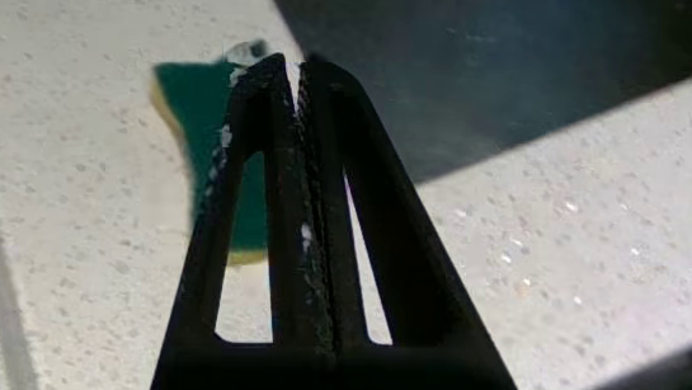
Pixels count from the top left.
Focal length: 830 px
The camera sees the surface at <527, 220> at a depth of 0.34 m.
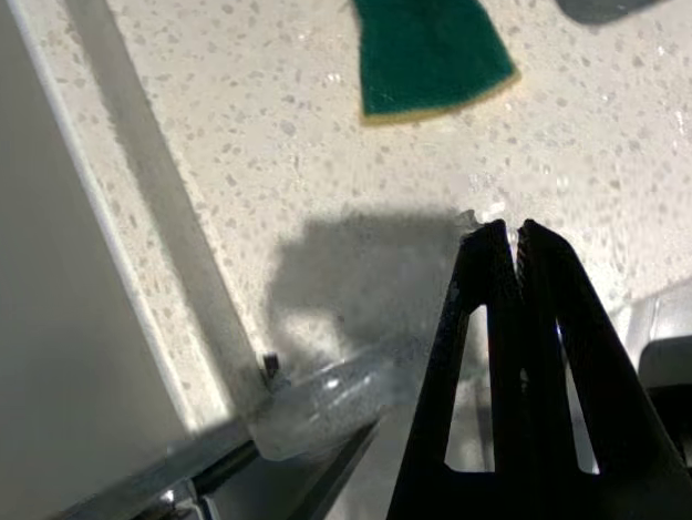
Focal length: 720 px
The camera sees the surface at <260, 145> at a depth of 0.27 m.
